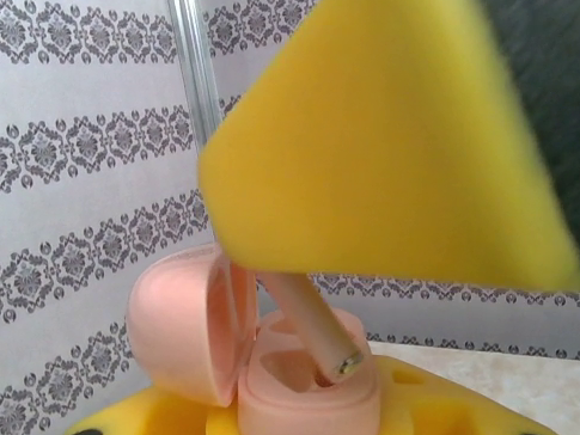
> Tell me: the surface at (24, 225) or the pale salmon charging case near (303, 415), which is nearer the camera?
(a) the surface at (24, 225) (b) the pale salmon charging case near (303, 415)
(b) the pale salmon charging case near (303, 415)
> camera distance: the salmon earbud near (316, 328) less than the surface at (62, 182)?
(a) Yes (b) No
(a) Yes
> What distance is the surface at (185, 173) from the camera at?
(a) 232 mm (b) 755 mm (c) 419 mm
(b) 755 mm
> The pale salmon charging case near (303, 415) and the salmon earbud near (316, 328): distance? Give it in mm.
13 mm
> Looking at this photo, what's the depth of the surface at (42, 326)?
(a) 540 mm (b) 374 mm (c) 179 mm (d) 259 mm
(a) 540 mm
> If I'm looking through this camera, how far away is the surface at (419, 312)?
(a) 707 mm (b) 1514 mm (c) 154 mm (d) 330 mm
(a) 707 mm
> Estimate the distance from the camera to the surface at (122, 67).
(a) 1238 mm (b) 647 mm
(b) 647 mm
> Range to the surface at (356, 24)?
(a) 40 mm (b) 76 mm
(a) 40 mm
